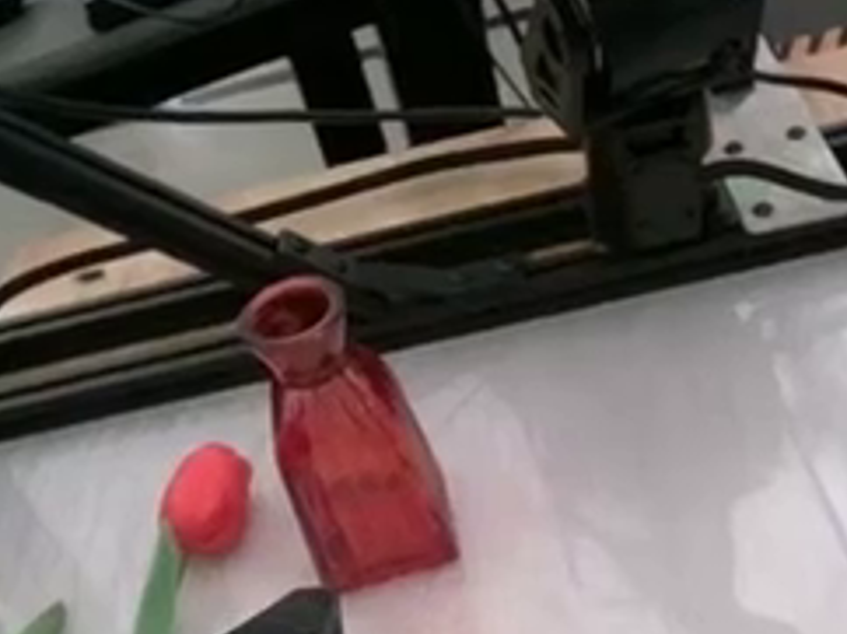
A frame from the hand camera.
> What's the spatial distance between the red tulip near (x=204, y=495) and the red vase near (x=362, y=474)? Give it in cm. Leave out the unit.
8.0
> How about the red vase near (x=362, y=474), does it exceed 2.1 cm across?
Yep
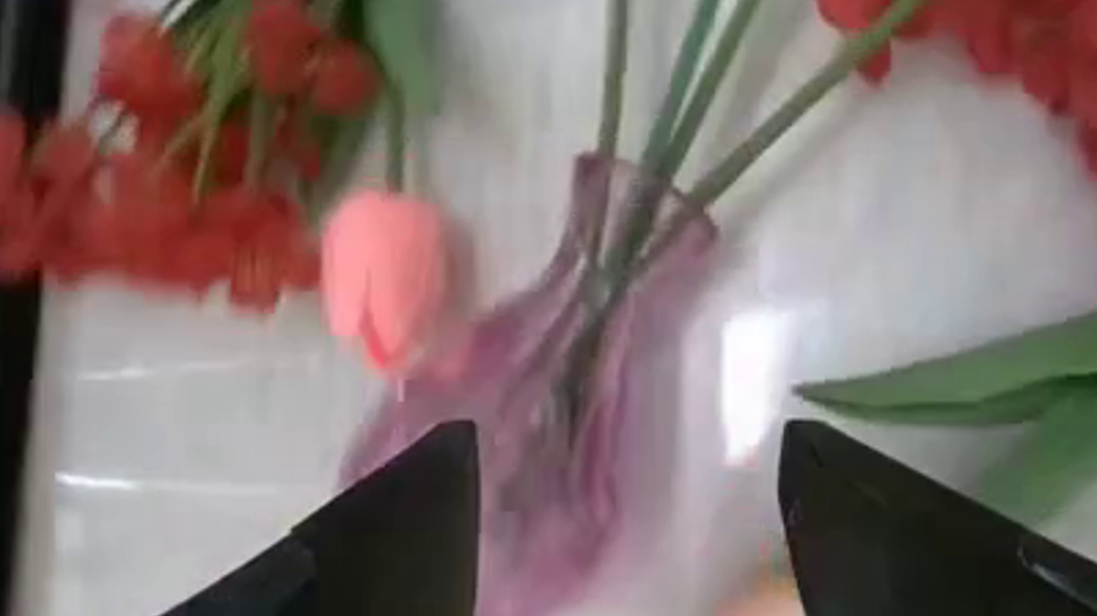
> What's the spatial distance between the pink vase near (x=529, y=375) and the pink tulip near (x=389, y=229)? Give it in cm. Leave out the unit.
5.0
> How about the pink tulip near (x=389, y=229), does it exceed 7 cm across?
Nope
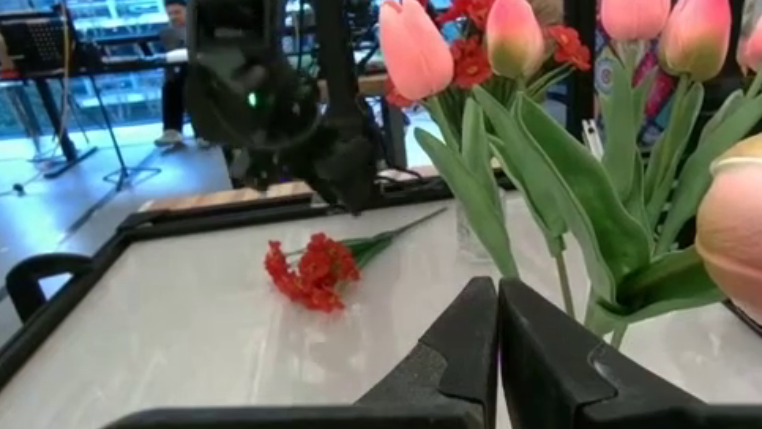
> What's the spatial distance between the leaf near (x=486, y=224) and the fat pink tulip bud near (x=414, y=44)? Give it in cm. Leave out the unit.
9.3
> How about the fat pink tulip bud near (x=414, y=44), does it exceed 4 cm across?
Nope
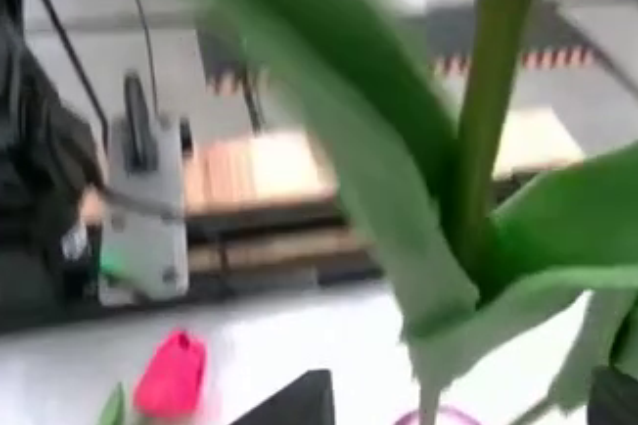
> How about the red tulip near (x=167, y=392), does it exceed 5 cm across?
Nope
